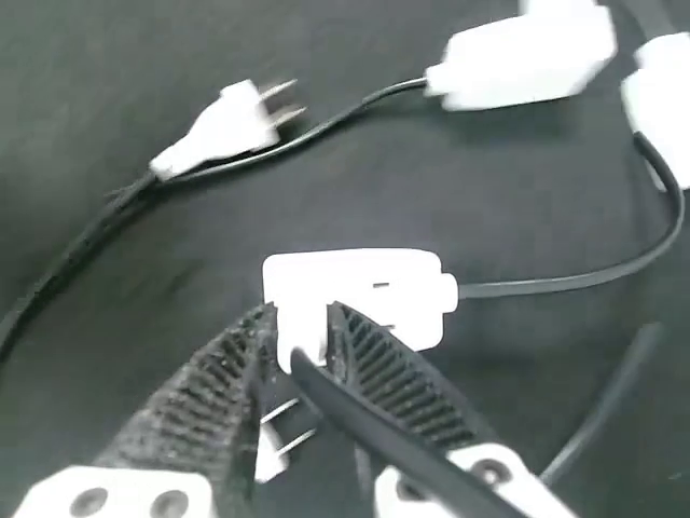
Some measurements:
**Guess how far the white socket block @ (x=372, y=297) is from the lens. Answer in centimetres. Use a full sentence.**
The camera is separated from the white socket block @ (x=372, y=297) by 14.6 cm.

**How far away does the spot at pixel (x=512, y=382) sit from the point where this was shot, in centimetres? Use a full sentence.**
Relative to the camera, the spot at pixel (x=512, y=382) sits at a depth of 18.6 cm.

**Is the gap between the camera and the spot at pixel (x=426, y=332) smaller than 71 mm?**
nope

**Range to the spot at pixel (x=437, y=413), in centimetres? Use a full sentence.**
The range from the camera to the spot at pixel (x=437, y=413) is 8.9 cm.

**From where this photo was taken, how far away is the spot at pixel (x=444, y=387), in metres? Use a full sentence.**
The spot at pixel (x=444, y=387) has a depth from the camera of 0.096 m.

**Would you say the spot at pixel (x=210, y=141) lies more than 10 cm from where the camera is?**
yep

